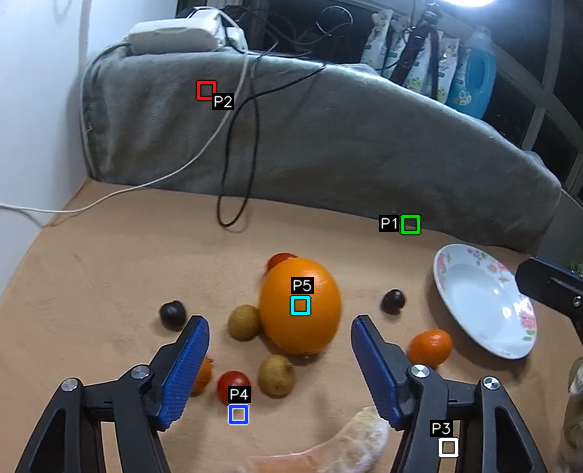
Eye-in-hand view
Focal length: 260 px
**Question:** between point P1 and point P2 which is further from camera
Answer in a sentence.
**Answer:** Of point P1 and point P2, the one farther from the camera is point P1.

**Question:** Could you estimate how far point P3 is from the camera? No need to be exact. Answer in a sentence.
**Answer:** Point P3 has a depth from the camera of 131 mm.

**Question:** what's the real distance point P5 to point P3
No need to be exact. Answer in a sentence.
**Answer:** Measured in 3D, the distance from point P5 to point P3 is 179 mm.

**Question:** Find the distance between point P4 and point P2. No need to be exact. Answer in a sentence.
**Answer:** Going straight from point P4 to point P2 covers 315 mm.

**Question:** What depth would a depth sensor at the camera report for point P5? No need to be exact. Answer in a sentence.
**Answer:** Along the camera's viewing axis, point P5 is 170 mm out.

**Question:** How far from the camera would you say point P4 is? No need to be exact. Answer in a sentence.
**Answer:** The z-distance from the camera to point P4 is 146 mm.

